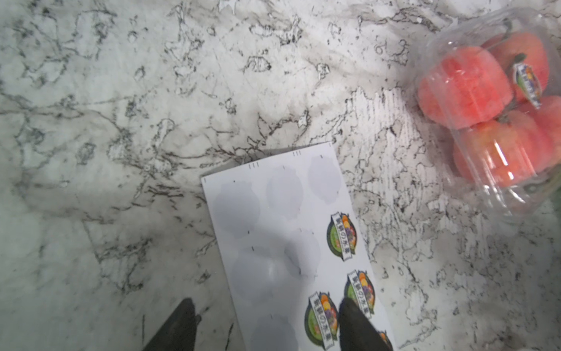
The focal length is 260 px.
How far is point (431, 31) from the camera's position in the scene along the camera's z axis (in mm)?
182

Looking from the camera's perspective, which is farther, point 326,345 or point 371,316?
point 371,316

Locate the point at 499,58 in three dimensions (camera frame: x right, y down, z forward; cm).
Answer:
(11.3, -5.7, 13.8)

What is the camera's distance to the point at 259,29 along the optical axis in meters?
0.134

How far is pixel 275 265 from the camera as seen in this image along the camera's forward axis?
120 millimetres

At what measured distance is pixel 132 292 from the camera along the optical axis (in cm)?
9.7

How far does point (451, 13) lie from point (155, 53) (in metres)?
0.207

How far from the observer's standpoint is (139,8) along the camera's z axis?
4.41 inches

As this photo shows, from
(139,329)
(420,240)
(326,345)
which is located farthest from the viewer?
(420,240)

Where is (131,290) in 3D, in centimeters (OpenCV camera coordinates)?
(-5.9, 4.2, 9.7)

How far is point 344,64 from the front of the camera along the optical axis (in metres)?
0.150

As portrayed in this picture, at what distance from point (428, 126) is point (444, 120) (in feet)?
0.061

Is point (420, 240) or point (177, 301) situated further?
point (420, 240)

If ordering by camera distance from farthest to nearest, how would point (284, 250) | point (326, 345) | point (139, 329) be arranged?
point (284, 250) → point (139, 329) → point (326, 345)

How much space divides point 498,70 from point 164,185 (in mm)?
170

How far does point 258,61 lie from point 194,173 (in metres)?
0.064

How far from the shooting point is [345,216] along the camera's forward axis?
13.7 cm

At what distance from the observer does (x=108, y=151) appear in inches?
3.94

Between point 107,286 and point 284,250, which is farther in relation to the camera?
point 284,250

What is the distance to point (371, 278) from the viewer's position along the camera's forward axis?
0.450 feet

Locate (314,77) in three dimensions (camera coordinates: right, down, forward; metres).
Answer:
(0.019, -0.051, 0.142)

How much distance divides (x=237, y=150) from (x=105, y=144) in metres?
0.056

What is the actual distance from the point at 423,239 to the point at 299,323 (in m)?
0.085
